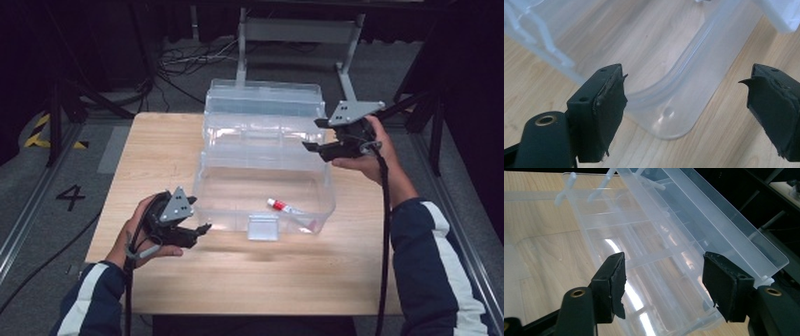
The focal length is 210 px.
> How far do you reckon the surface at (727, 2) is from the surface at (510, 92) (inches)? Reply in plain English.
Straight line: 12.4 inches.
> How far do you reckon the surface at (586, 123) is from the surface at (773, 81) (inches)? Reply in plain English.
Straight line: 3.0 inches.
> How far do you reckon the surface at (597, 105) is from the surface at (548, 115) (inches)? Reply in plain English.
Straight line: 0.7 inches.
> Relative to the camera, is the surface at (773, 81) nearer than the surface at (727, 2)? Answer yes or no.
Yes
> Please tell me whether the surface at (548, 115) or the surface at (510, 92) is farther from the camera. Reply in plain English.
The surface at (510, 92) sits farther back.
> How far back from the lens is the surface at (534, 121) (inches)? Reply in plain English.
The depth is 3.0 inches.
